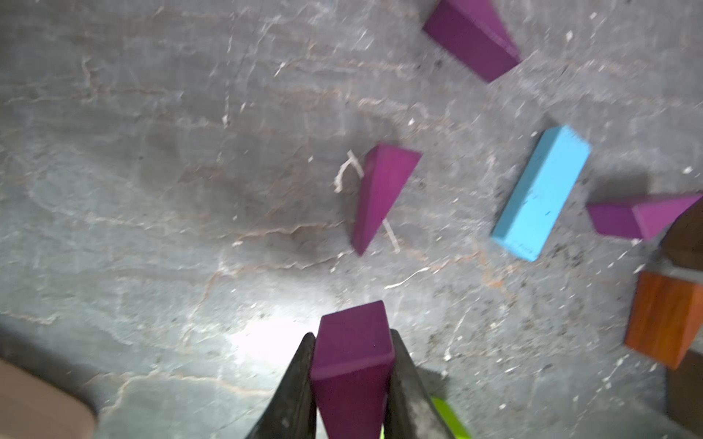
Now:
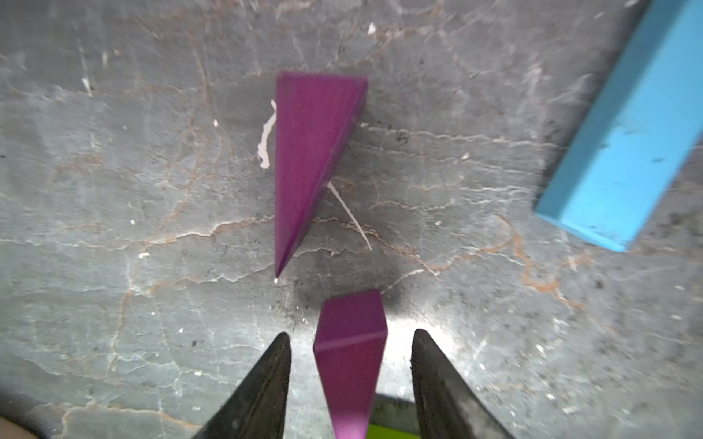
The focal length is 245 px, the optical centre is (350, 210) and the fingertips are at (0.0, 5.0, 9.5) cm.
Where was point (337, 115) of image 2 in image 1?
[405, 172]
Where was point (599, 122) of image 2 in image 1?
[522, 190]
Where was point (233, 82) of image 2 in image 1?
[326, 136]
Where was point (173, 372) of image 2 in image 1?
[238, 342]
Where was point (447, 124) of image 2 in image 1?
[447, 181]
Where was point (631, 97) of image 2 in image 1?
[535, 180]
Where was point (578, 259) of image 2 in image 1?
[513, 268]
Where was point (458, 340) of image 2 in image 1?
[446, 318]
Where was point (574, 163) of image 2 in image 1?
[510, 210]
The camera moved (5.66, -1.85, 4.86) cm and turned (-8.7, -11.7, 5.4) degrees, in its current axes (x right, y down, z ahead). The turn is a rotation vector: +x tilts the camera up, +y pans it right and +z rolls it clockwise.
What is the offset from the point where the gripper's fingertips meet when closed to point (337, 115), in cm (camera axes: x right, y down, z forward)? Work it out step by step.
In image 1: (405, 172)
Lens distortion: small
Corrected for the turn = (405, 172) rotated by (8.7, 11.7, -5.4) degrees = (458, 120)
Disparity in x = 458 − 337 = 121 px
Pixels from centre = 458 − 350 = 108 px
Depth = (focal length × move right − pixels from centre × move ahead) ÷ disparity = (245 × 5.66 − 108 × 4.86) ÷ 121 = (1386.7 − 524.88) ÷ 121 = 861.82 ÷ 121 = 7.1 cm
Right of the camera ≈ -0.4 cm
Down from the camera ≈ -2.6 cm
Offset = (right, down, depth) − fingertips = (-0.4, -2.6, 7.1) − (0.0, 5.0, 9.5) = (-0.4, -7.6, -2.4) cm
Is that point where the fingertips would close? no
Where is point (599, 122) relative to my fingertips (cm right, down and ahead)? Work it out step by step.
In image 1: (522, 190)
Lens distortion: small, but non-square pixels can throw off triangulation
Depth ≈ 8.8 cm
Right of the camera ≈ 9.0 cm
Down from the camera ≈ -3.0 cm
Offset = (right, down, depth) − fingertips = (9.0, -3.0, 8.8) − (0.0, 5.0, 9.5) = (9.0, -8.0, -0.7) cm
Is that point where the fingertips would close? no
